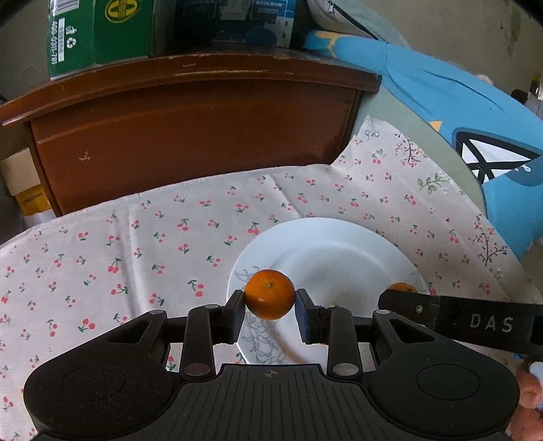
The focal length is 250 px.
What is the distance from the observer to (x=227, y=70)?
0.216m

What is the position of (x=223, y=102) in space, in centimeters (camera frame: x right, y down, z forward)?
(-5.5, -14.8, 25.4)

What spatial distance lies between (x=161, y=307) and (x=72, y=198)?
194 mm

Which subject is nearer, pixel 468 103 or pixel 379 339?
pixel 379 339

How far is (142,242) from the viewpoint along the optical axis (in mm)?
237

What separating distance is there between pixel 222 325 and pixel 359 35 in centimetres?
48.0

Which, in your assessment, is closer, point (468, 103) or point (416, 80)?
point (468, 103)

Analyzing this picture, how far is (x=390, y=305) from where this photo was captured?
0.148 metres

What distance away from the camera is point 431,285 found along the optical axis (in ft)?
0.826

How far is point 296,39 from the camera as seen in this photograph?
396 millimetres

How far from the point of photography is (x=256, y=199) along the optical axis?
1.017 ft

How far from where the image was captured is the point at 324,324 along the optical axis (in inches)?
3.96

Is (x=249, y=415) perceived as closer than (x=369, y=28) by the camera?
Yes

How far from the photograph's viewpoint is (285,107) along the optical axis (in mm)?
292

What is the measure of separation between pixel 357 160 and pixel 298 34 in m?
0.302

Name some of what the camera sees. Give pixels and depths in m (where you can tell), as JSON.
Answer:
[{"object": "cherry-print cloth", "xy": [135, 244], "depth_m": 0.234}, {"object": "orange mandarin", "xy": [269, 293], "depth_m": 0.138}, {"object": "brown wooden cabinet", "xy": [190, 129], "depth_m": 0.261}, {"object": "blue cushion", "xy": [457, 112], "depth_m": 0.213}, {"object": "white plate", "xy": [325, 244], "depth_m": 0.267}, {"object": "green box", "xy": [101, 30]}]

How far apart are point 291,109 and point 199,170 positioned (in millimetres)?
142

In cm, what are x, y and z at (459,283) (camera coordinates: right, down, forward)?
(23.6, 6.2, 25.2)
